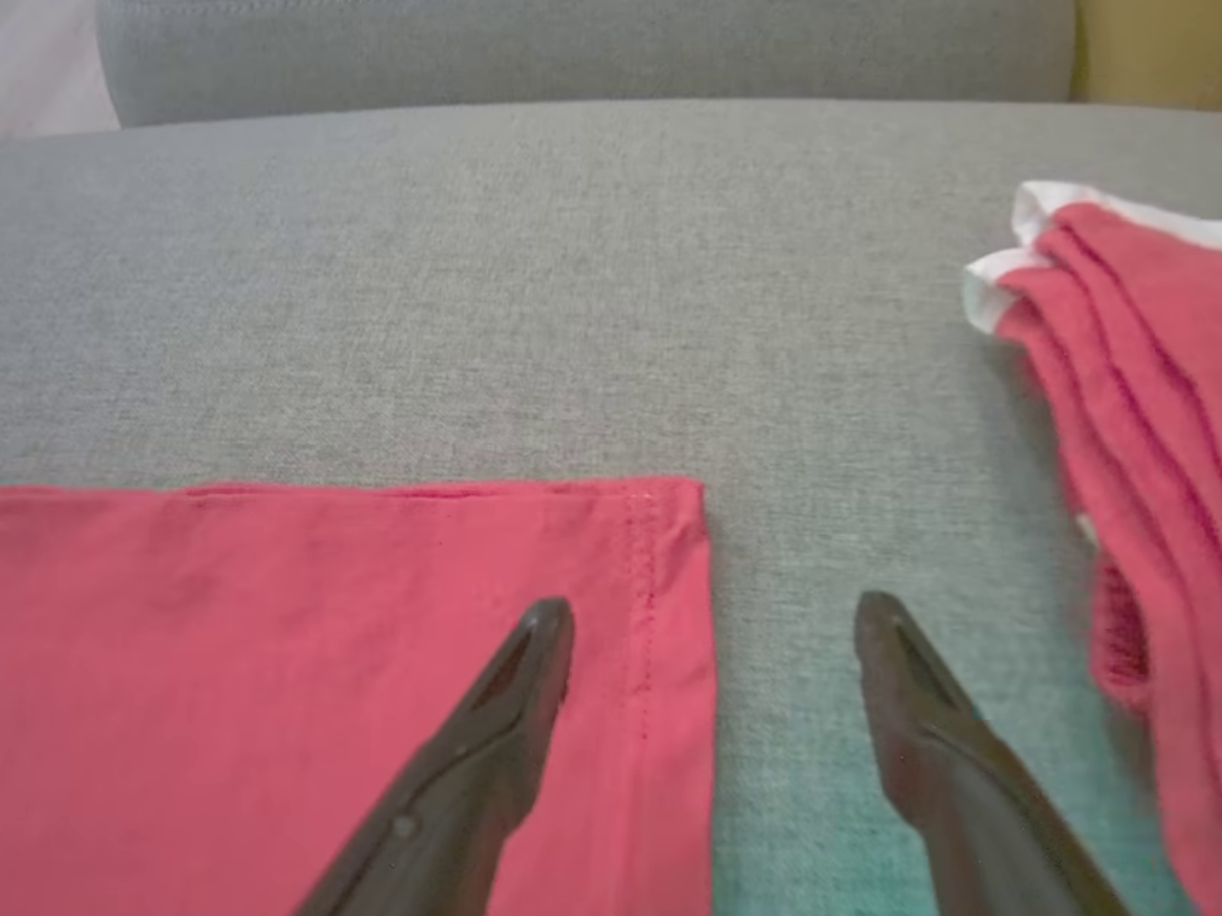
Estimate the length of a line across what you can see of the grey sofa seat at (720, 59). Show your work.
Actual size ≈ 52.9 cm
Edges: (103, 59), (1071, 59)
Size in the image = 1071 - 103 = 968 px
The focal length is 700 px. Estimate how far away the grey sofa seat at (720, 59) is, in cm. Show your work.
Depth = focal length × actual size / size in the image = 700 × 52.9 / 968 = 38.3 cm
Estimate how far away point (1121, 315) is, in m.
0.121
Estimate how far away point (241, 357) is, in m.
0.169
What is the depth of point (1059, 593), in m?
0.139
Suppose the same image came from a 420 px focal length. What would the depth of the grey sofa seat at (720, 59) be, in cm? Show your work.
Depth = focal length × actual size / size in the image = 420 × 52.9 / 968 = 23.0 cm
